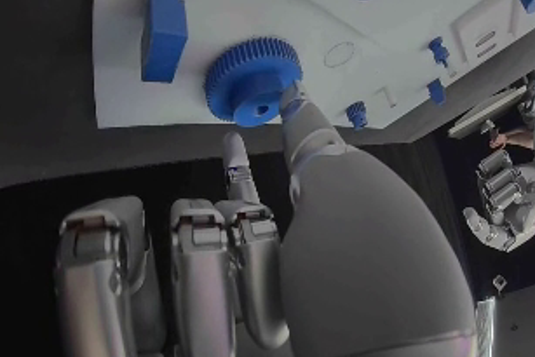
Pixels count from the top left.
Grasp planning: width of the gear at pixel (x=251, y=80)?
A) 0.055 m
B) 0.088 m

A) 0.055 m

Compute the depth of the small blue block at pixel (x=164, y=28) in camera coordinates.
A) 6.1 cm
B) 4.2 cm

A) 6.1 cm

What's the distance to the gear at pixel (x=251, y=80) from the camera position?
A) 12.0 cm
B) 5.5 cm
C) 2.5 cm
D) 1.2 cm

A) 12.0 cm

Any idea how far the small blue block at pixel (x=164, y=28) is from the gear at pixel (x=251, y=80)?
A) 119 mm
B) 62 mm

B) 62 mm

